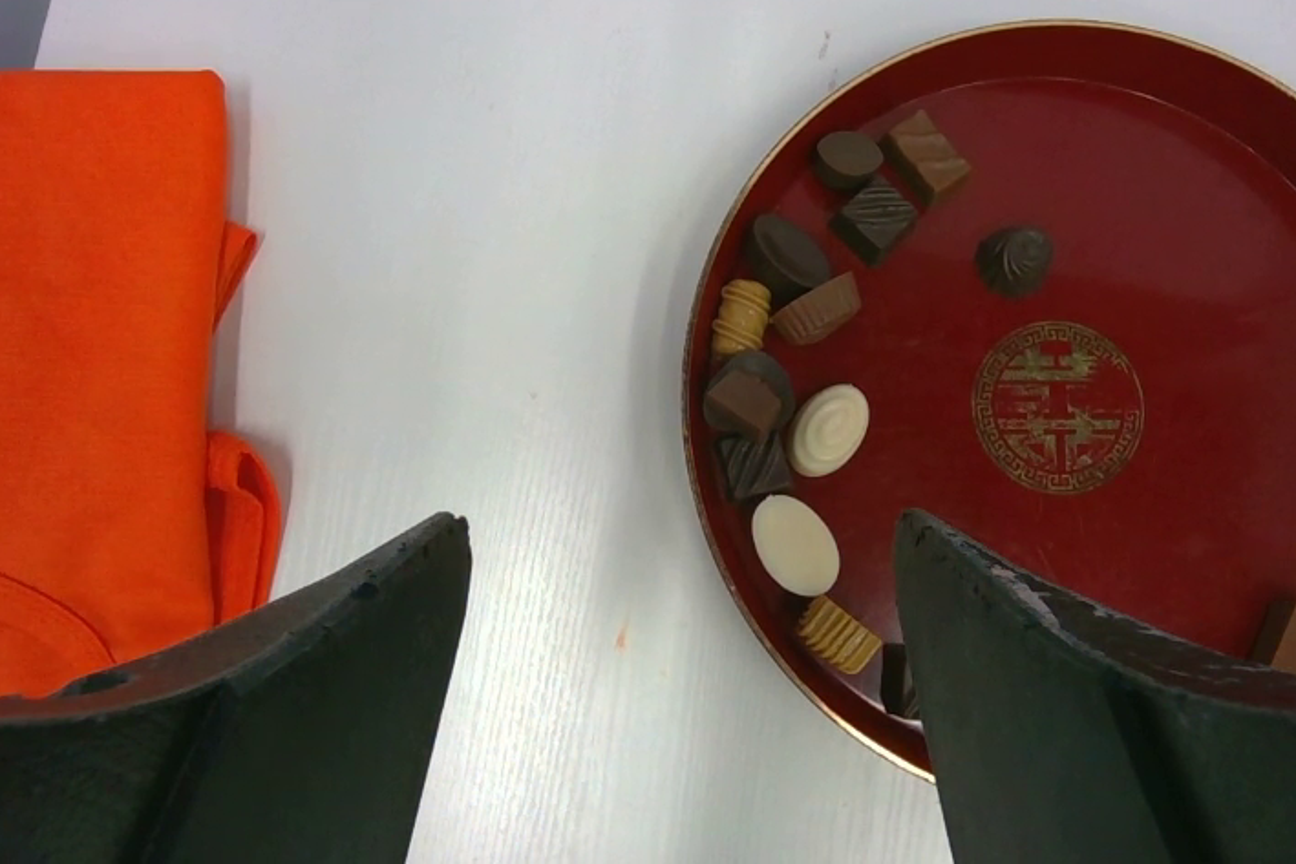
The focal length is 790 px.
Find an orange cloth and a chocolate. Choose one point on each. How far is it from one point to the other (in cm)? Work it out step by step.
Orange cloth: pixel (92, 512), depth ≈ 29.0 cm
Chocolate: pixel (872, 223), depth ≈ 31.0 cm
Offset across the image ≈ 31.4 cm
Depth offset = 31.0 - 29.0 = 2.0 cm
Straight-line distance = √(offset across the image² + depth offset²) = √(31.4² + 2.0²) = 31.5 cm
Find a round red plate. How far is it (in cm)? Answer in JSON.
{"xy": [1238, 311], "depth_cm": 32.2}
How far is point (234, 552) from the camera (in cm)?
30.3
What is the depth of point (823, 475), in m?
0.312
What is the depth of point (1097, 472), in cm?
31.3
